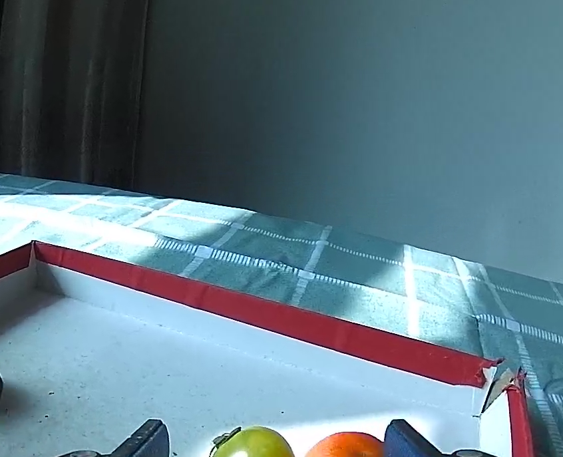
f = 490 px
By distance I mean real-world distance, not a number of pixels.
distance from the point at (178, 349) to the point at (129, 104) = 112.2 cm
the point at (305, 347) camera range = 27.3 cm
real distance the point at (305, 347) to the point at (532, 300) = 30.1 cm
